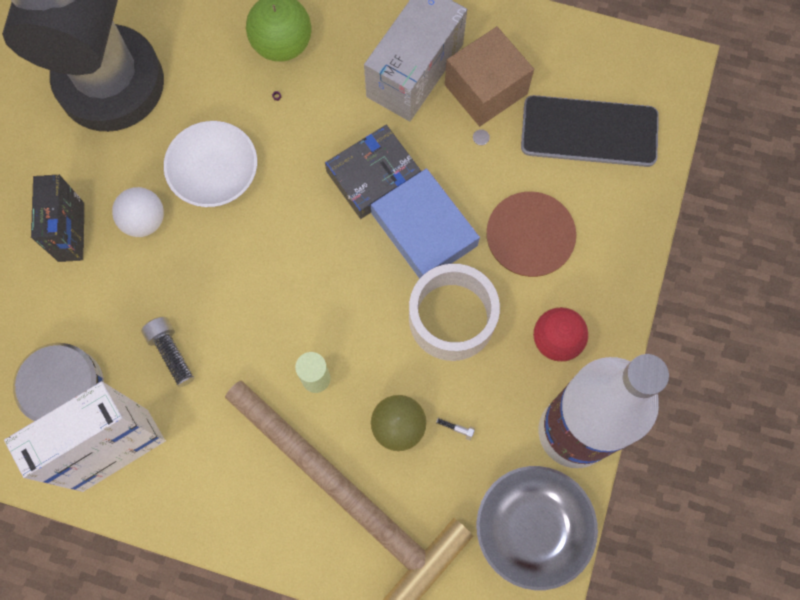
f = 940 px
camera distance: the box seen at 371,169 less than the spot at 632,9?
yes
camera distance: the coaster seen at 531,234 less than the spot at 665,429?
yes
camera distance: the spot at 110,144 less than the spot at 646,415?
no
What's the camera's distance to the spot at 522,64, in centimeters? Just the number.
102.8
Distance between the spot at 632,9 and the spot at 646,415 please
Measure in centimeters. Just the number.
160.0
How far apart are the coaster seen at 531,234 and the box seen at 371,169 in real space, point to point, in centimeters? Just the number.
19.0
